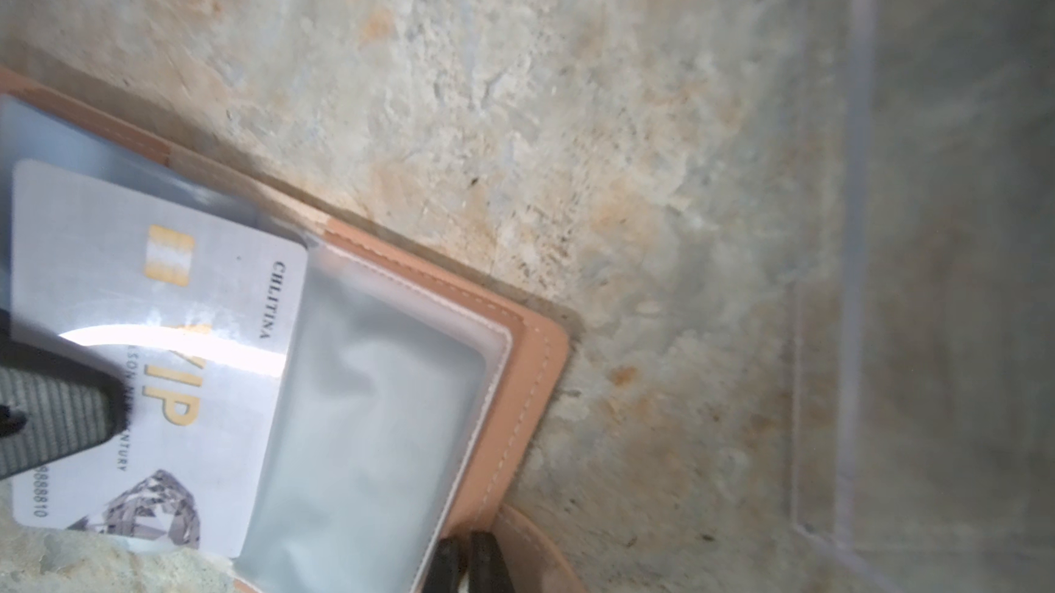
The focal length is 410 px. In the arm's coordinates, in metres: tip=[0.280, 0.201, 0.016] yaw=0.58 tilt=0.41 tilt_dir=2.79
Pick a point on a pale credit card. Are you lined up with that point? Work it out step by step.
Pale credit card: at (167, 311)
Going straight down, the gripper lands at: (476, 534)
Gap right in the picture: about -0.069 m
Gap up in the picture: about 0.051 m
Picture right, in the arm's axes = (cos(yaw), sin(yaw)) = (cos(0.58), sin(0.58)) = (0.836, 0.548)
Picture up, in the arm's axes = (-sin(yaw), cos(yaw)) = (-0.548, 0.836)
Move = gap right * picture right + gap up * picture up = -0.069 * (0.836, 0.548) + 0.051 * (-0.548, 0.836) = (-0.086, 0.005) m
Goal = tip + move = (0.280, 0.201) + (-0.086, 0.005) = (0.194, 0.206) m
Distance to move = sqrt((-0.086)^2 + 0.005^2) = 0.086 m
Lined up (within 0.02 m)? 0.086 >= 0.02, so no
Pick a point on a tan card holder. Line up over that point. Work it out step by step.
Tan card holder: at (539, 336)
Going straight down, the gripper lands at: (476, 534)
Gap right in the picture: about 0.013 m
Gap up in the picture: about 0.048 m
Picture right, in the arm's axes = (cos(yaw), sin(yaw)) = (cos(0.58), sin(0.58)) = (0.836, 0.548)
Picture up, in the arm's axes = (-sin(yaw), cos(yaw)) = (-0.548, 0.836)
Move = gap right * picture right + gap up * picture up = 0.013 * (0.836, 0.548) + 0.048 * (-0.548, 0.836) = (-0.015, 0.047) m
Goal = tip + move = (0.280, 0.201) + (-0.015, 0.047) = (0.265, 0.248) m
Distance to move = sqrt((-0.015)^2 + 0.047^2) = 0.049 m
Lined up to begin with (within 0.02 m)? 0.049 >= 0.02, so no
